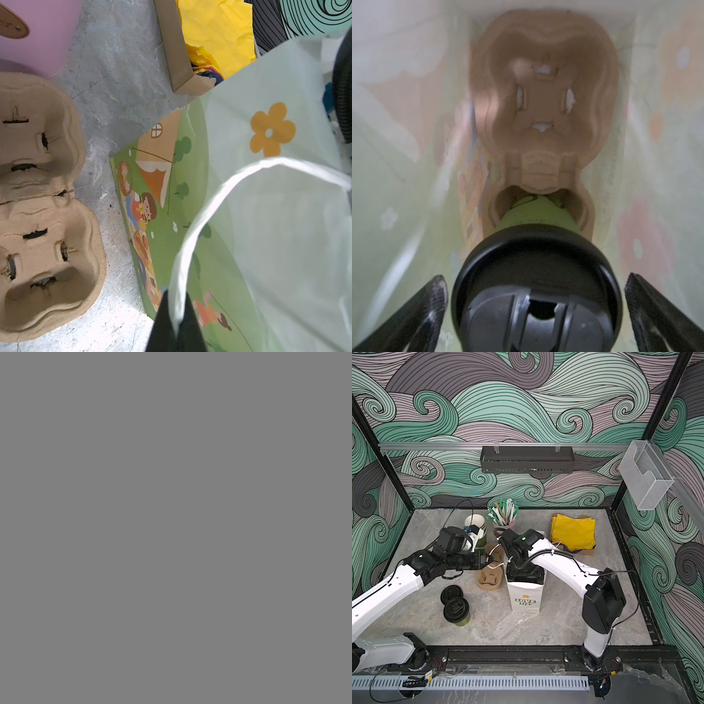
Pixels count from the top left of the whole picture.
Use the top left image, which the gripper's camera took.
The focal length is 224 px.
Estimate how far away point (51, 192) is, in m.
0.213
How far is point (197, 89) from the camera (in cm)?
41.7
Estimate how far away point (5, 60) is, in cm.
24.5
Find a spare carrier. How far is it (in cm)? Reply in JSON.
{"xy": [19, 205], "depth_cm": 19.6}
